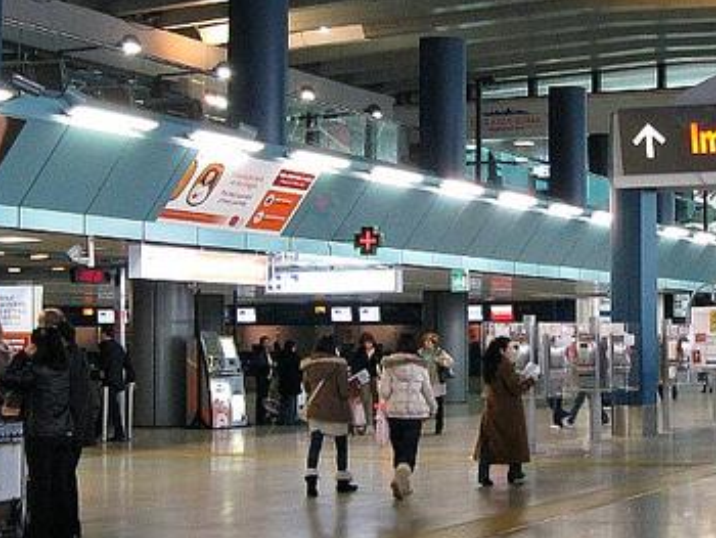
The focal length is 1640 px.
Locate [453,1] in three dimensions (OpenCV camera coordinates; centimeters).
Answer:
(150, -424, 2587)

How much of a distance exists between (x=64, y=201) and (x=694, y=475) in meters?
8.53

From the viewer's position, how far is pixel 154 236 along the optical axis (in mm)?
22540

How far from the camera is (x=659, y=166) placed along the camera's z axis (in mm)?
19003

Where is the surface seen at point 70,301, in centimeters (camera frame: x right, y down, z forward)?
(-624, 70, 3686)

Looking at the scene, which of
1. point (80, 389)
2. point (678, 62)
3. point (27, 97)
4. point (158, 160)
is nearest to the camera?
point (80, 389)

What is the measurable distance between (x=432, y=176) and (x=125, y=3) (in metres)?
5.51

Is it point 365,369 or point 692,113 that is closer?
point 692,113

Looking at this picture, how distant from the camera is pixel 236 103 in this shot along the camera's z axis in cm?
2292

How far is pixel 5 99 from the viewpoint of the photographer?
17.0 m

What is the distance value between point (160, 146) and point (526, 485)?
289 inches

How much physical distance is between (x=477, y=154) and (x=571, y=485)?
1842cm

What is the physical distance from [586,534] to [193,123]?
998 centimetres

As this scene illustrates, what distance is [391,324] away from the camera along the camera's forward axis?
4345 cm

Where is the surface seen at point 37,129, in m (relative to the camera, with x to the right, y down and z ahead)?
(-3.59, -1.58, 18.95)

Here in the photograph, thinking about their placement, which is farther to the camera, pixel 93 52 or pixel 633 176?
pixel 93 52

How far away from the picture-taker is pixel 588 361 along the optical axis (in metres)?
22.8

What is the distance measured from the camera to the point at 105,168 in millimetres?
20677

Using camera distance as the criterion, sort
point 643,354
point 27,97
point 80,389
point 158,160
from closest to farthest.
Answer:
point 80,389 < point 27,97 < point 158,160 < point 643,354

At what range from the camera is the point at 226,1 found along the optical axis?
26.6 metres

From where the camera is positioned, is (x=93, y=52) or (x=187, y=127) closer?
(x=187, y=127)

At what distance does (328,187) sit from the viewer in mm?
25134

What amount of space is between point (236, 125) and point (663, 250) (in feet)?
65.5
